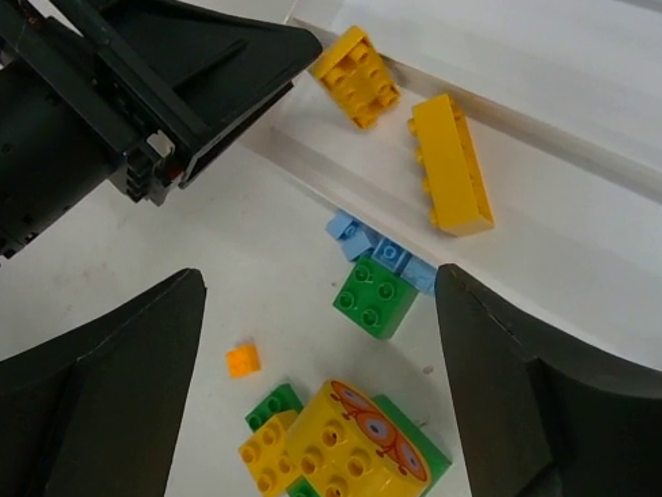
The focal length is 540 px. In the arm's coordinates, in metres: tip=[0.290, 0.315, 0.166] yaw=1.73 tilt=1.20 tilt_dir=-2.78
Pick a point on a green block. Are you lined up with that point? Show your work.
Green block: at (376, 299)
Spot straight below the gripper: (456, 313)
Gap right in the image: about -0.035 m
Gap up in the image: about 0.008 m
Image right, in the arm's axes = (cos(yaw), sin(yaw)) = (cos(1.73), sin(1.73)) = (-0.159, 0.987)
Image up, in the arm's axes = (-sin(yaw), cos(yaw)) = (-0.987, -0.159)
Move = gap right * image right + gap up * image up = -0.035 * (-0.159, 0.987) + 0.008 * (-0.987, -0.159) = (-0.002, -0.036) m
Goal = tip + move = (0.290, 0.315) + (-0.002, -0.036) = (0.288, 0.279) m
Length of the move = sqrt((-0.002)^2 + (-0.036)^2) = 0.036 m
Lined up (within 0.02 m)? 0.036 >= 0.02, so no
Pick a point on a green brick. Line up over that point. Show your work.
Green brick: at (282, 398)
Spot straight below the gripper: (456, 313)
Gap right in the image: about -0.099 m
Gap up in the image: about -0.043 m
Image right, in the arm's axes = (cos(yaw), sin(yaw)) = (cos(1.73), sin(1.73)) = (-0.159, 0.987)
Image up, in the arm's axes = (-sin(yaw), cos(yaw)) = (-0.987, -0.159)
Move = gap right * image right + gap up * image up = -0.099 * (-0.159, 0.987) + (-0.043) * (-0.987, -0.159) = (0.058, -0.091) m
Goal = tip + move = (0.290, 0.315) + (0.058, -0.091) = (0.348, 0.224) m
Length of the move = sqrt(0.058^2 + (-0.091)^2) = 0.108 m
Lined up before the move (within 0.02 m)? 0.108 >= 0.02, so no
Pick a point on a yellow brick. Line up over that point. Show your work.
Yellow brick: at (453, 178)
Spot straight below the gripper: (456, 313)
Gap right in the image: about 0.013 m
Gap up in the image: about 0.058 m
Image right, in the arm's axes = (cos(yaw), sin(yaw)) = (cos(1.73), sin(1.73)) = (-0.159, 0.987)
Image up, in the arm's axes = (-sin(yaw), cos(yaw)) = (-0.987, -0.159)
Move = gap right * image right + gap up * image up = 0.013 * (-0.159, 0.987) + 0.058 * (-0.987, -0.159) = (-0.059, 0.004) m
Goal = tip + move = (0.290, 0.315) + (-0.059, 0.004) = (0.231, 0.319) m
Length of the move = sqrt((-0.059)^2 + 0.004^2) = 0.059 m
Lined up before the move (within 0.02 m)? 0.059 >= 0.02, so no
